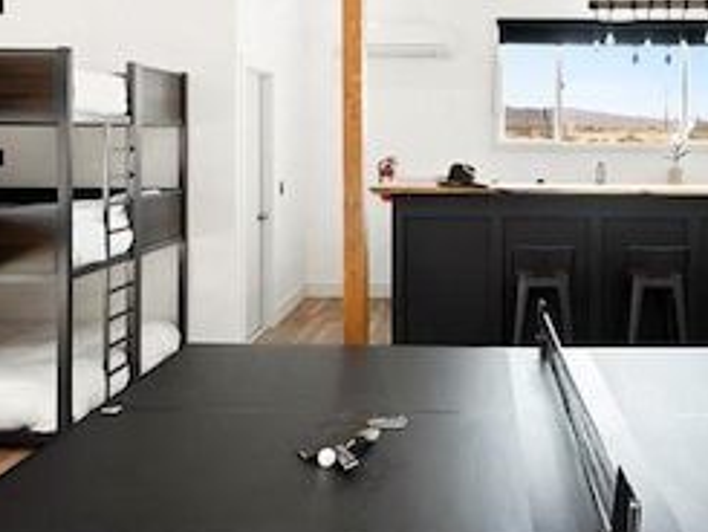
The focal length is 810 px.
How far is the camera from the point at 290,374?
7.56 feet

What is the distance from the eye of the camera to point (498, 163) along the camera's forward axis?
7.17 metres

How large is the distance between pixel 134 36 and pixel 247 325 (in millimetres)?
1980

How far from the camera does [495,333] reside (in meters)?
4.47

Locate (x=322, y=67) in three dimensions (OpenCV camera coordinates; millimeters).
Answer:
(-252, -1799, 7243)

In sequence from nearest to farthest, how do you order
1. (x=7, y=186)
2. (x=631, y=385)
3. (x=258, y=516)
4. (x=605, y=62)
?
1. (x=258, y=516)
2. (x=631, y=385)
3. (x=7, y=186)
4. (x=605, y=62)

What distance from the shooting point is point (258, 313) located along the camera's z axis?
6223 millimetres

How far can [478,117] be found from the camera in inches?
280

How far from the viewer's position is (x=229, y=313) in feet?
17.8

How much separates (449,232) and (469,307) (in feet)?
1.41

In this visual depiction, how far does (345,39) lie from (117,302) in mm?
2210

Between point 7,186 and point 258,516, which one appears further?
point 7,186

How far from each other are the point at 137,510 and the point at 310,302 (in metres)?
5.70

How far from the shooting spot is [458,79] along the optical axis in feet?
23.3

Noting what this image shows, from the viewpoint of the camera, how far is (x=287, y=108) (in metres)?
6.67

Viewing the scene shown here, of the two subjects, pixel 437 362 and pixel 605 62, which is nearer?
pixel 437 362

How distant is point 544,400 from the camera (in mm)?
2034

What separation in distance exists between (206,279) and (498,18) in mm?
3529

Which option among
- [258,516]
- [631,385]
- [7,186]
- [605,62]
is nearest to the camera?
[258,516]

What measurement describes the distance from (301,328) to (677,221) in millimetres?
3023

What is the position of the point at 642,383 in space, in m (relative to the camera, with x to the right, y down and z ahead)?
(0.80, 0.32, 2.19)

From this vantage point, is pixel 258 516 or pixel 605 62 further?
pixel 605 62

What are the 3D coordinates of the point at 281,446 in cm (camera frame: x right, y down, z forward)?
(-13, 37, 182)
